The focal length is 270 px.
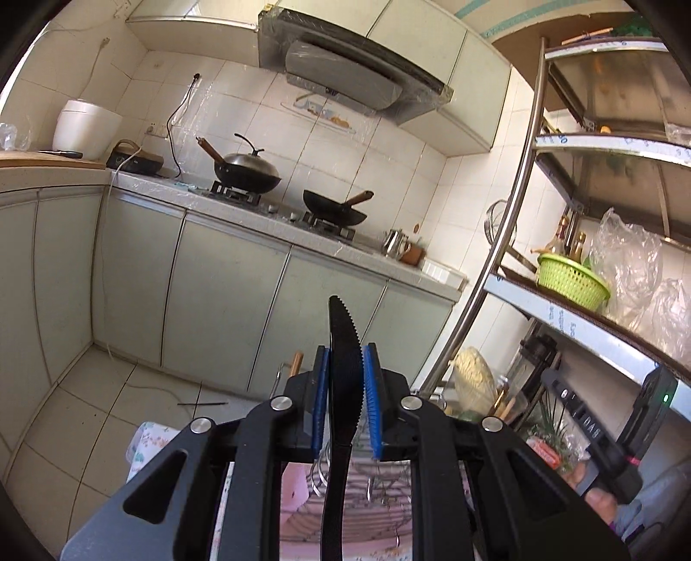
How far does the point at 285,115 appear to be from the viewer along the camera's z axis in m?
1.198

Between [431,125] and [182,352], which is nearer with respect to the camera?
[182,352]

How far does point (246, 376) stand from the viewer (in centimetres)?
100.5

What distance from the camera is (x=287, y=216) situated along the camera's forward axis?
45.48 inches

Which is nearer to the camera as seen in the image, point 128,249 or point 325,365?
point 325,365

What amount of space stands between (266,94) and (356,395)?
1545 mm

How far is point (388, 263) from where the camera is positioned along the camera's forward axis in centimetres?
100.1

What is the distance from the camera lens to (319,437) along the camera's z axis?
72 mm

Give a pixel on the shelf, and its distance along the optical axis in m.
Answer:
(575, 311), 0.341 m

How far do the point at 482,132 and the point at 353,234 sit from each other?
2.931 ft

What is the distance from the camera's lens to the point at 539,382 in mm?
525

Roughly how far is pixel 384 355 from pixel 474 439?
1127 millimetres

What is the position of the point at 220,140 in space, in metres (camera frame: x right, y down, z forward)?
(-0.667, -0.762, 1.147)

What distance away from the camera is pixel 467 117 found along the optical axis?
41.21 inches

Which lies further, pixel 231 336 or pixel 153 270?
pixel 231 336

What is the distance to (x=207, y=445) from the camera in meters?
0.058

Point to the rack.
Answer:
[346, 518]

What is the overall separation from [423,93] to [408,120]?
311 millimetres

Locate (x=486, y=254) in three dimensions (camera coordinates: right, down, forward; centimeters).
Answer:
(62.2, -13.5, 106.7)
